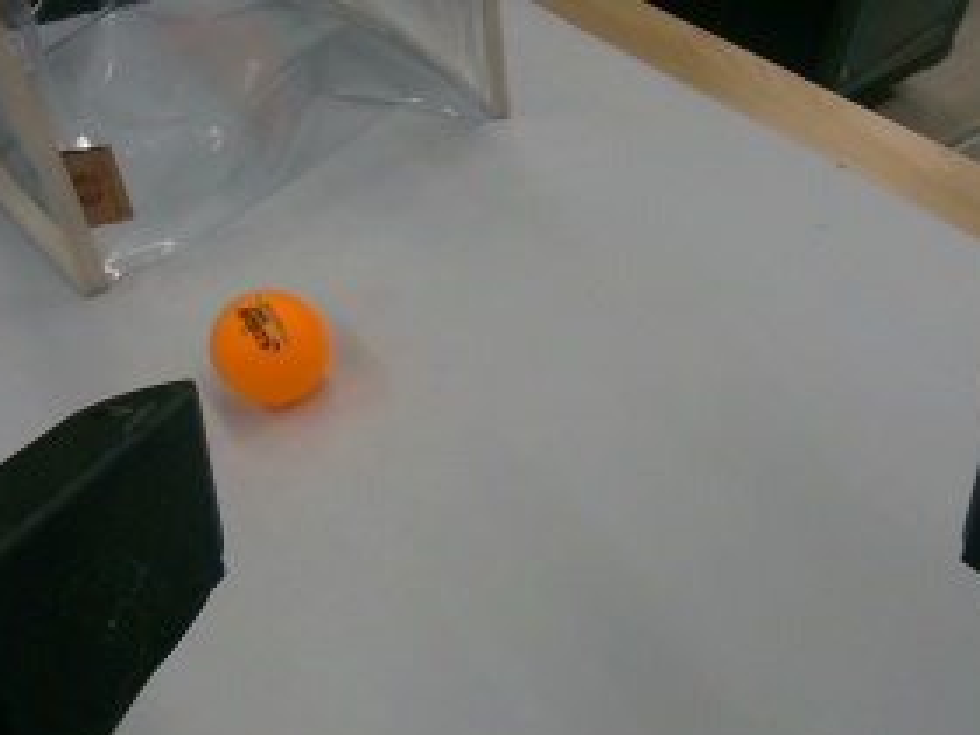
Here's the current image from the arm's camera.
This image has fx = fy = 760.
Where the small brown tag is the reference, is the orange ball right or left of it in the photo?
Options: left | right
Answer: right
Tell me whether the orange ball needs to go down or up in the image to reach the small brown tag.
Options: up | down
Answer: up
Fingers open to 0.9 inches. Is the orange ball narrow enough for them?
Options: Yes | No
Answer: No
